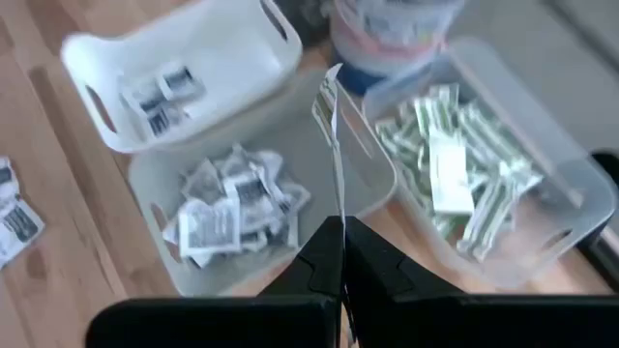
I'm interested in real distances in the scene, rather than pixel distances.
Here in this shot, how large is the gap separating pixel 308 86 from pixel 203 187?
14.4 cm

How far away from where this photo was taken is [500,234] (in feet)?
1.000

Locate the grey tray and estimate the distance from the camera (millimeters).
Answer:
(368, 145), 282 millimeters

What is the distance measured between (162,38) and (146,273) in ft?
0.814

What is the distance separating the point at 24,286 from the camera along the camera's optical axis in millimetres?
304

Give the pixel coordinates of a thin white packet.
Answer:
(335,135)

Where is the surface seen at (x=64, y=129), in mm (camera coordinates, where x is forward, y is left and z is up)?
(350, 283, 51)

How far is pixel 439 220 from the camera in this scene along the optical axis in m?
0.290

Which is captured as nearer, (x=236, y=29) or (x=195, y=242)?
(x=195, y=242)

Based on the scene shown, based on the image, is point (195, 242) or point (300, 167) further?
point (300, 167)

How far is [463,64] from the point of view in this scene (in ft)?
1.028

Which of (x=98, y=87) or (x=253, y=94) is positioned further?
(x=98, y=87)

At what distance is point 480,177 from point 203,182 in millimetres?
267

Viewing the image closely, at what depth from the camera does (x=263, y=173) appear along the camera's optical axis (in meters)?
0.302

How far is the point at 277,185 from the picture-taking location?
1.012 feet

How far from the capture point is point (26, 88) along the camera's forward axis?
1.191ft

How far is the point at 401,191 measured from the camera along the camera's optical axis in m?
0.316

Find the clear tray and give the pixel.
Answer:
(560, 222)

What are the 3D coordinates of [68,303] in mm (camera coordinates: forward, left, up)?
(301, 239, -126)

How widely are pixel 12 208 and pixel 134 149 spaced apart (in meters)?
0.184
